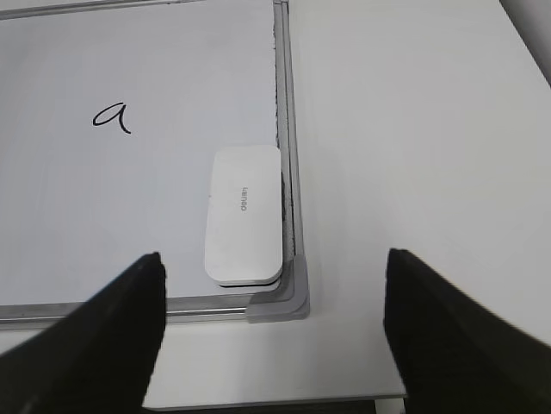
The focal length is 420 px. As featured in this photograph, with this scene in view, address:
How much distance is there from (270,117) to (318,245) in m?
0.152

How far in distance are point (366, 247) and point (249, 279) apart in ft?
0.350

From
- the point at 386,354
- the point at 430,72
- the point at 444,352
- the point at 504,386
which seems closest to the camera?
the point at 504,386

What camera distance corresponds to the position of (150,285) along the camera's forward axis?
10.5cm

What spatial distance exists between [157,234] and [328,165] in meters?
0.170

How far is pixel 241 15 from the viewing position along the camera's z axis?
1.823 feet

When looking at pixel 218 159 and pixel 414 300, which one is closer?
pixel 414 300

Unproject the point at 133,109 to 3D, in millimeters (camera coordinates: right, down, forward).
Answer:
(-159, -90, 467)

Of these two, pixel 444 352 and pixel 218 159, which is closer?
pixel 444 352

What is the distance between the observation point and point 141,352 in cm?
10.1

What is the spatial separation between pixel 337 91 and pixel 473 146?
151 mm

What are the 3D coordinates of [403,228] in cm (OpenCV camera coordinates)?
(10.7, 3.1, 36.1)

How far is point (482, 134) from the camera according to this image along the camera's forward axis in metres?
0.414

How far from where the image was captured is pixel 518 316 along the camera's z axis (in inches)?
12.22

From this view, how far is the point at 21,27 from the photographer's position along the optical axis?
0.578 m

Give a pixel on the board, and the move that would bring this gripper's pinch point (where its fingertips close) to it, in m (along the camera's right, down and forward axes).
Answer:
[172, 190], offset (-0.097, -0.027, 0.276)

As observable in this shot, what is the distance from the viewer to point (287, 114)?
17.35 inches

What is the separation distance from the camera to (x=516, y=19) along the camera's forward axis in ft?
1.750

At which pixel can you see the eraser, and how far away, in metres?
[244,211], 0.351 metres
